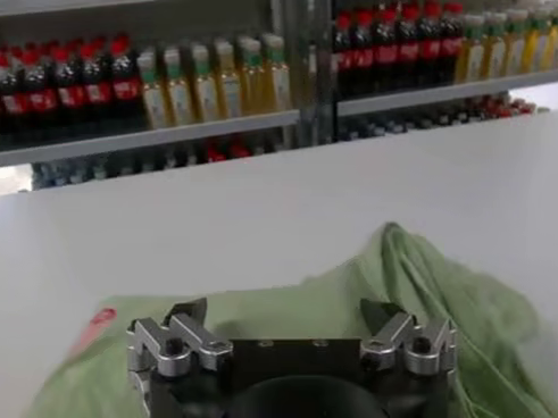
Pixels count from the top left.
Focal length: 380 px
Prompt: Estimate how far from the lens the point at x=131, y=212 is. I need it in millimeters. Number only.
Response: 458

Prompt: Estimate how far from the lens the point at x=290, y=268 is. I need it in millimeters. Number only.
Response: 344

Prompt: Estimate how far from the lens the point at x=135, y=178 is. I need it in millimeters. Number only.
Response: 549

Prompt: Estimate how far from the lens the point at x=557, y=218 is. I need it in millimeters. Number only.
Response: 388

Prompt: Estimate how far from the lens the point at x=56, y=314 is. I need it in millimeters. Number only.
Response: 308

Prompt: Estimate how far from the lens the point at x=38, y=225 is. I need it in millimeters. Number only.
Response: 448

